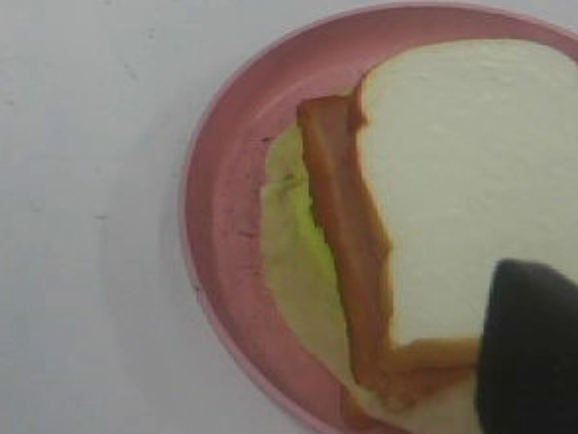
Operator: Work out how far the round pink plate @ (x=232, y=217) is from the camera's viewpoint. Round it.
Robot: Relative to the camera, the round pink plate @ (x=232, y=217) sits at a depth of 41 cm.
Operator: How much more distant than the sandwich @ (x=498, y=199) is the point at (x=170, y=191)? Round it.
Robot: Subtracting the depth of the sandwich @ (x=498, y=199) from that of the point at (x=170, y=191) gives 7 cm.
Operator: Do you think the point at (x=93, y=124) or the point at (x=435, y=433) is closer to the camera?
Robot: When the point at (x=93, y=124) and the point at (x=435, y=433) are compared by distance to the camera, the closer is the point at (x=435, y=433).
